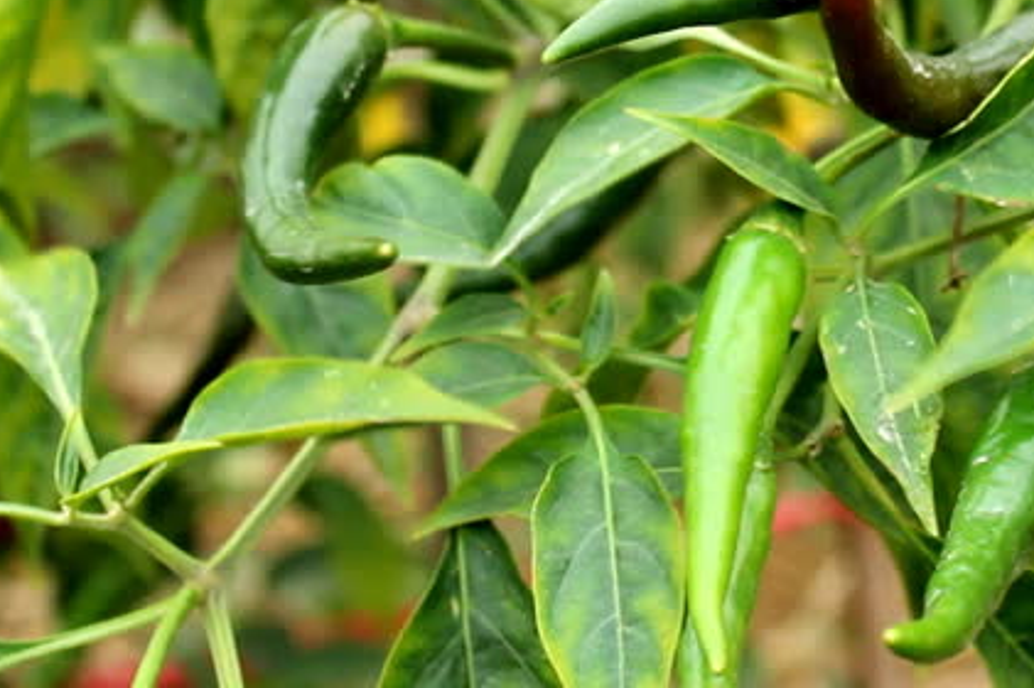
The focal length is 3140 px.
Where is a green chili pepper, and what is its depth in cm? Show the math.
Pixel: (733, 406)
Opposite edges: (713, 672), (767, 215)
Size in the image = √((767 - 713)² + (672 - 215)²) = 460 px
Real size ≈ 7.1 cm
Distance = focal length × real size / size in the image = 3140 × 7.1 / 460 = 48.5 cm
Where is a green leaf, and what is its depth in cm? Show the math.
Pixel: (291, 411)
Opposite edges: (94, 465), (507, 421)
Size in the image = √((507 - 94)² + (465 - 421)²) = 415 px
Real size ≈ 6.8 cm
Distance = focal length × real size / size in the image = 3140 × 6.8 / 415 = 51.5 cm
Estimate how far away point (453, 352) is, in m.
0.545
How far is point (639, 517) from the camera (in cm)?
50.5
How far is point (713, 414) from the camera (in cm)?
48.3
